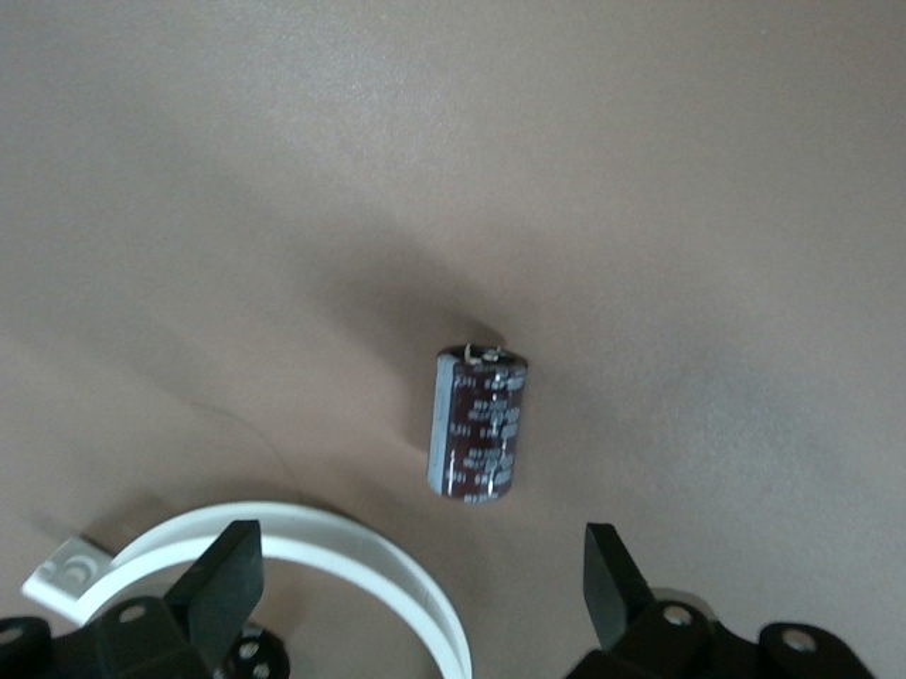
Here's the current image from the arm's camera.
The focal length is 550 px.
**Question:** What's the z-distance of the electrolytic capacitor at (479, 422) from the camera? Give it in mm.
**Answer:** 174 mm or so.

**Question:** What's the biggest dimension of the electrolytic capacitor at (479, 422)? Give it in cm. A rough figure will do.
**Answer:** Around 5 cm long.

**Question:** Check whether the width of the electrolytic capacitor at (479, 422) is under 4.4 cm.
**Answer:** yes

